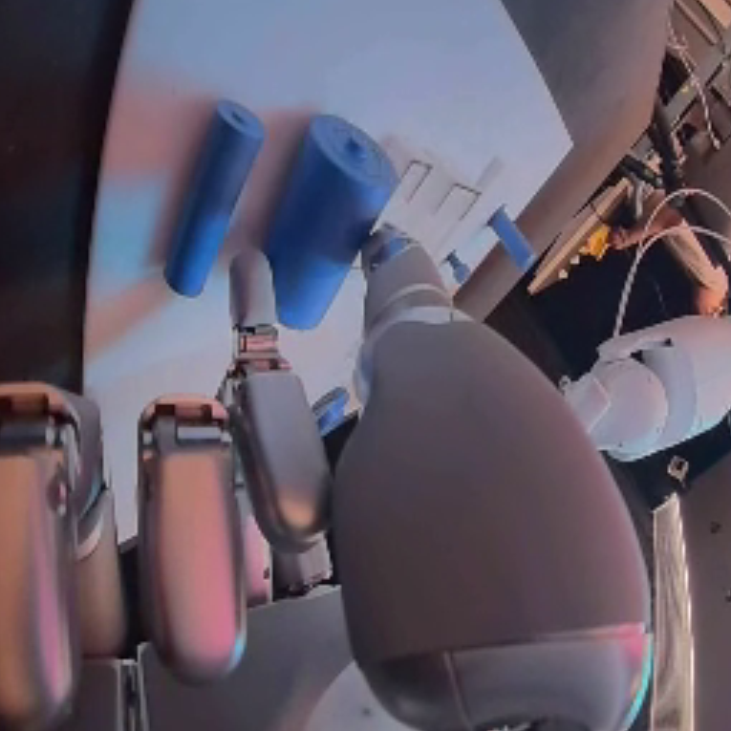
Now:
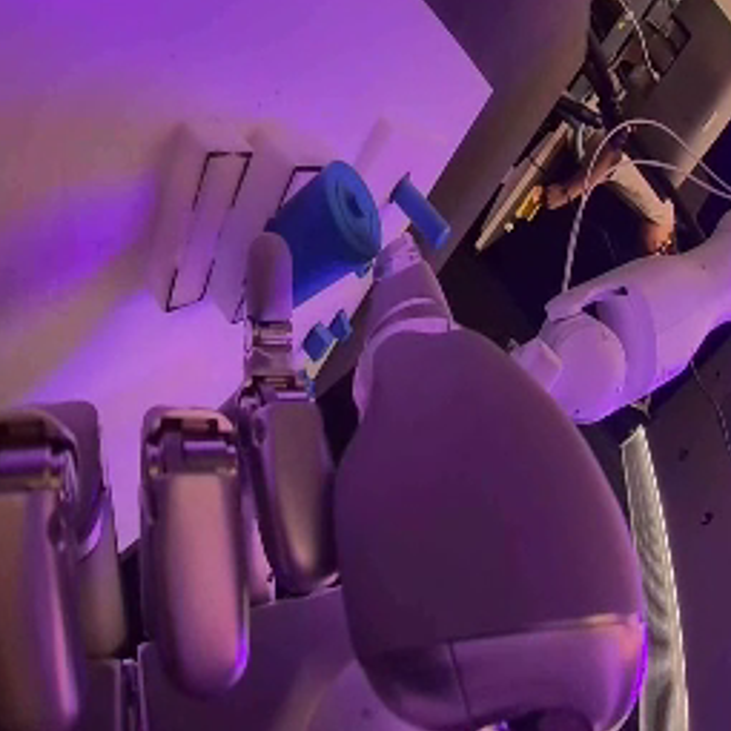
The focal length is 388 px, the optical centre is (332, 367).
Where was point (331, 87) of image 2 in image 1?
[473, 127]
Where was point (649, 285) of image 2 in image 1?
[692, 341]
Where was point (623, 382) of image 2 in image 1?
[663, 426]
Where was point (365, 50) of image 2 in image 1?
[498, 104]
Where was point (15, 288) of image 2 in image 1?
[257, 213]
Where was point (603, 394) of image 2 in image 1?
[643, 434]
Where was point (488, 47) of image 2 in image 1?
[575, 109]
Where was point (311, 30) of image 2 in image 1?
[473, 85]
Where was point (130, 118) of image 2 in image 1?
[366, 118]
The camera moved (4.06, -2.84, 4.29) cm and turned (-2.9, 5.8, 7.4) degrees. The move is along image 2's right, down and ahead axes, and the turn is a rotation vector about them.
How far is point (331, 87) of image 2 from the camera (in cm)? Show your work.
Same point in image 1: (473, 127)
Lens distortion: too large to triangulate
Estimated depth ≈ 13.2 cm
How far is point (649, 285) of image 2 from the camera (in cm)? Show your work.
Same point in image 1: (692, 341)
Lens distortion: too large to triangulate
Estimated depth ≈ 32.1 cm
